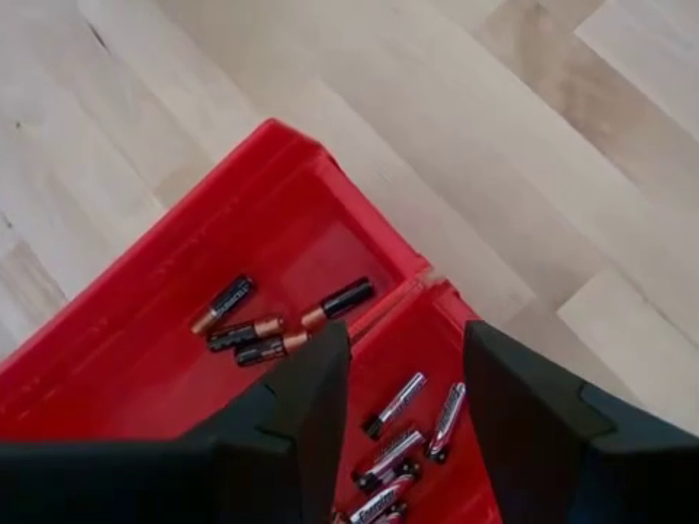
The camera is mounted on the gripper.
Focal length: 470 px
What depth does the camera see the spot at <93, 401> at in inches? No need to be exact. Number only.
12

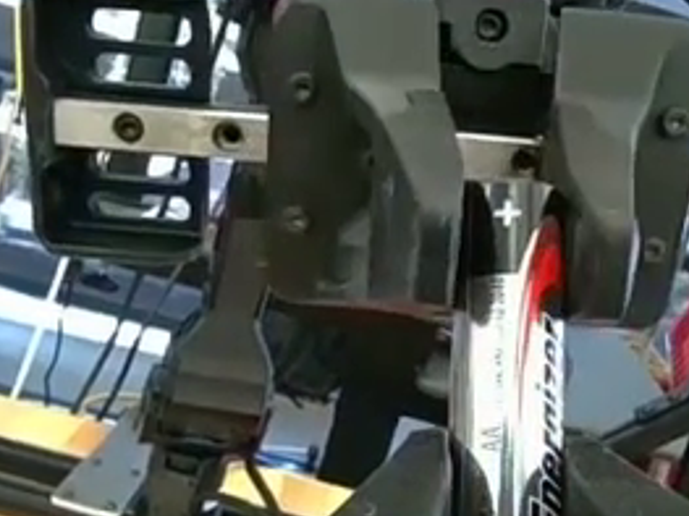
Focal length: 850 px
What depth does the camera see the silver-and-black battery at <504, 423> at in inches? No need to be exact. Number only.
4

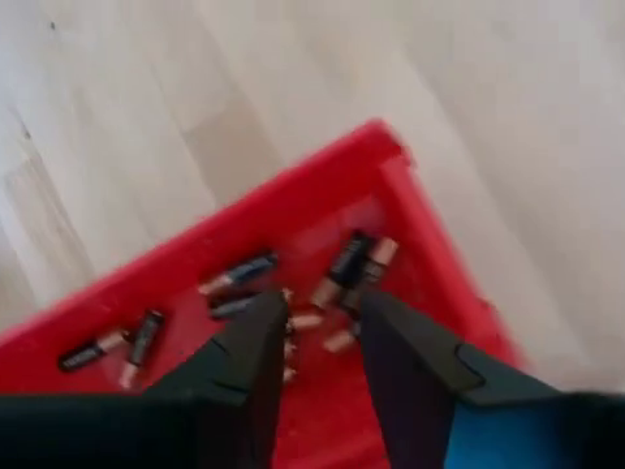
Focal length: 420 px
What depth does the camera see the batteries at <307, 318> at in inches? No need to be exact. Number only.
10

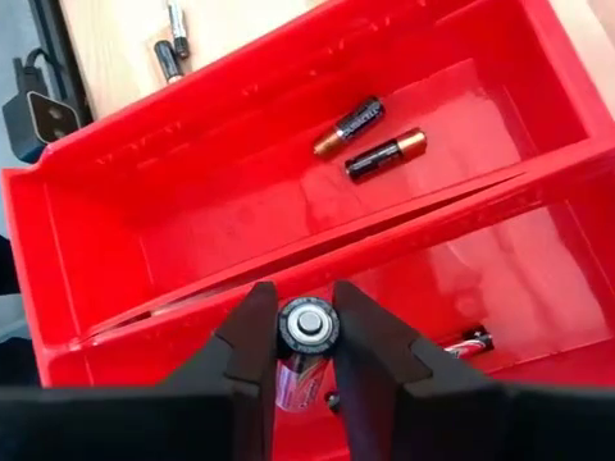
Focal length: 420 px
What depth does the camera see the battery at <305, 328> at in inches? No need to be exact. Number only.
4

